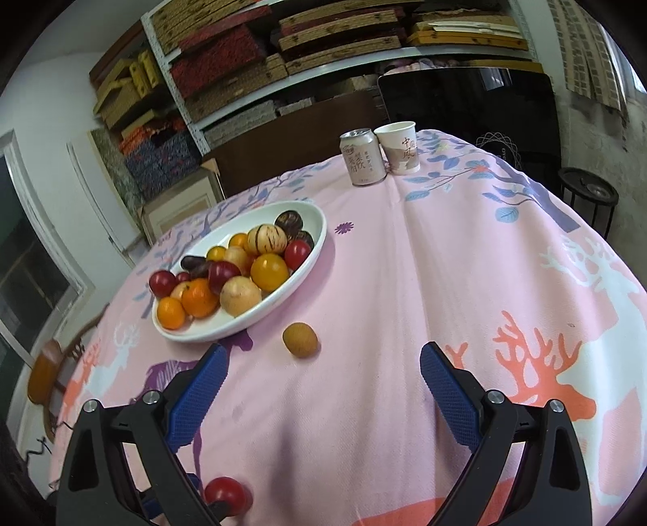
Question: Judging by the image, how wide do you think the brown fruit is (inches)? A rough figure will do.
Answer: Measured across, the brown fruit comes to 1 inch.

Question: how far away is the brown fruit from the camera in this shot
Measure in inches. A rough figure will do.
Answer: The brown fruit sits 7 inches from the camera.

